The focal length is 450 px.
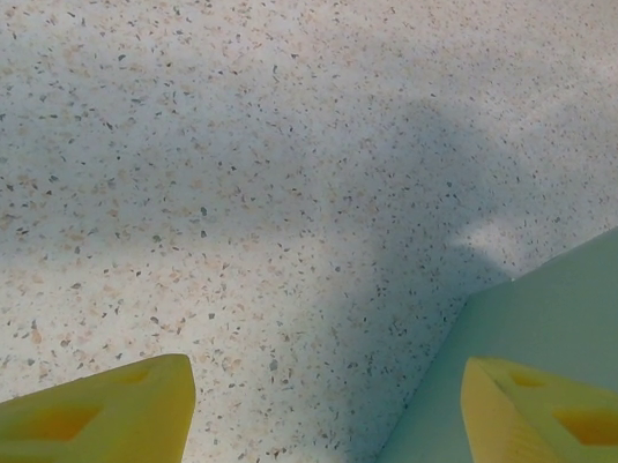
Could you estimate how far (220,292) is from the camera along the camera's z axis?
0.22m

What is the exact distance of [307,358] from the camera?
0.761 ft

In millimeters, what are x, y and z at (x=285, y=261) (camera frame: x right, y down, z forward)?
(-12, 16, 241)

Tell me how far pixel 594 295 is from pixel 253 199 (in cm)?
16.1

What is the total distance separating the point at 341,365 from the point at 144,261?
11.2 centimetres

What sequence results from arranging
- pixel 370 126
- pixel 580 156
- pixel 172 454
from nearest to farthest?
1. pixel 172 454
2. pixel 370 126
3. pixel 580 156

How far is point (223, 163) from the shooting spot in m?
0.24

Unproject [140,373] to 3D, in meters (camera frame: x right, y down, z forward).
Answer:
(-0.030, 0.025, 0.082)

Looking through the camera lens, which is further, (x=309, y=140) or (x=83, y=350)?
(x=309, y=140)

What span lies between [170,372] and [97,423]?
18 millimetres

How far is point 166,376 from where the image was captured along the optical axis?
82 millimetres

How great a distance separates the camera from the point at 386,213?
0.909 ft

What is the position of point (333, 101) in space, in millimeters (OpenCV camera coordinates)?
(15, -83, 283)

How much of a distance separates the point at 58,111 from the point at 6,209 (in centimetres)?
5.2

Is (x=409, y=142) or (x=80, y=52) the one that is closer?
(x=80, y=52)

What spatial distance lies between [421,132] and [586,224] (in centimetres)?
17.1

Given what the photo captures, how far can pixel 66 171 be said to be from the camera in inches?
8.13

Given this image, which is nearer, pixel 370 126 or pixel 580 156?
pixel 370 126

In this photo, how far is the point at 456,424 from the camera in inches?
7.48

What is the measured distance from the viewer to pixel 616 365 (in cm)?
12.5

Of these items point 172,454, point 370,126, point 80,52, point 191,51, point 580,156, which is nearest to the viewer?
point 172,454

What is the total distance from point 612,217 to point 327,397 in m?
0.31

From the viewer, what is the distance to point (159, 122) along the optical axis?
9.10 inches
